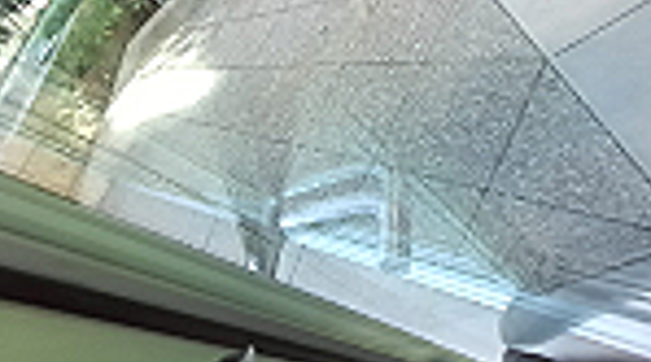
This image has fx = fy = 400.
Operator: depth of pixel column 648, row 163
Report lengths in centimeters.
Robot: ~94.7 cm.
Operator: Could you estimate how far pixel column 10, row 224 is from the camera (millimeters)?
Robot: ~189 mm.
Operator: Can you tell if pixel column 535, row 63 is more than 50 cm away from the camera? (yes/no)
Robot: Yes.
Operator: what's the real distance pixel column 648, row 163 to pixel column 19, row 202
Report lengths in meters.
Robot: ~1.199 m.
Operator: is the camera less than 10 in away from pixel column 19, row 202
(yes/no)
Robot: Yes.
